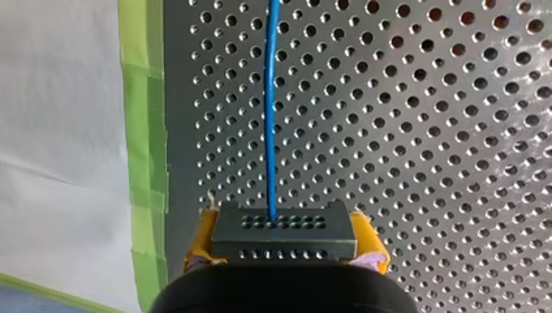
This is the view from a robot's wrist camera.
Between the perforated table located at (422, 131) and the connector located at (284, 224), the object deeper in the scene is the perforated table.
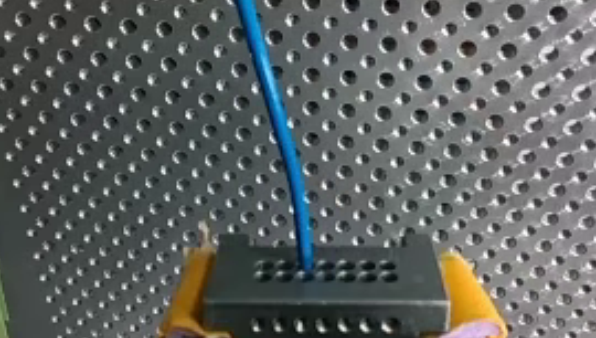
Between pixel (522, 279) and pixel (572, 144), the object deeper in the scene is pixel (522, 279).
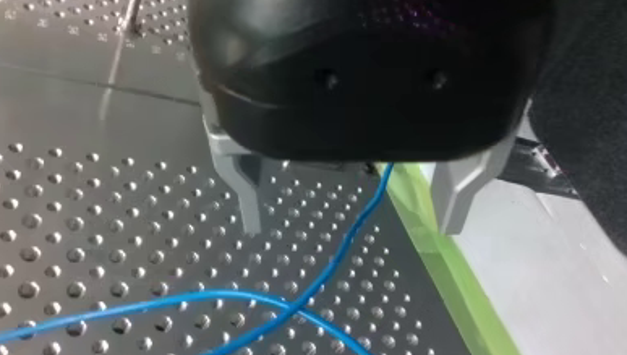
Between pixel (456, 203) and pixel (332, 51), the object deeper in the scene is pixel (456, 203).
